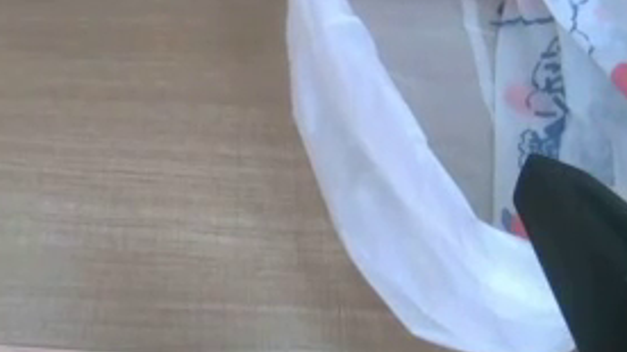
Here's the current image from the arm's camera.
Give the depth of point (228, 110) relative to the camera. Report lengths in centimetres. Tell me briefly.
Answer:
Relative to the camera, point (228, 110) sits at a depth of 46.4 centimetres.
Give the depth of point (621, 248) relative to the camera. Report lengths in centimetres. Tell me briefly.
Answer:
Point (621, 248) lies at roughly 11.0 centimetres from the camera.
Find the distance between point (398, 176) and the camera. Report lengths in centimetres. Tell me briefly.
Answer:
The depth of point (398, 176) is 34.3 centimetres.
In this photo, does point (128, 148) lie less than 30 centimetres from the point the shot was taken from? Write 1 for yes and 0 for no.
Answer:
0
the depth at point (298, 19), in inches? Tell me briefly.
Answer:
The distance from the camera to point (298, 19) is 15.7 inches.
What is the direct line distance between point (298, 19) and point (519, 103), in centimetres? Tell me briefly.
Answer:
The distance from point (298, 19) to point (519, 103) is 16.9 centimetres.
